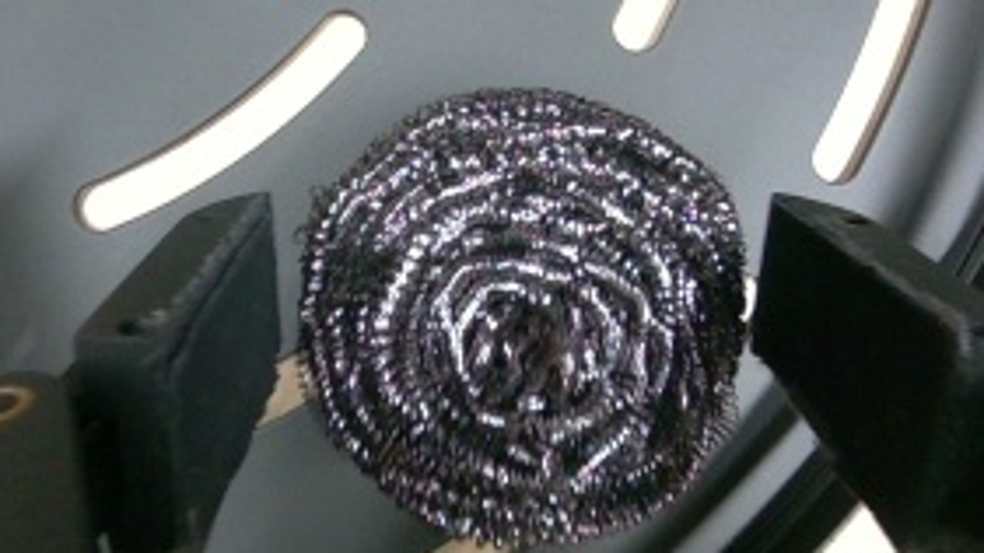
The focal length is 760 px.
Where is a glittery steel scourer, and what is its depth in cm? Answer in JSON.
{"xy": [527, 250], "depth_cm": 8.8}
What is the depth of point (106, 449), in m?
0.07
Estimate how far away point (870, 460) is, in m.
0.08
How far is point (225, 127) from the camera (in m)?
0.13
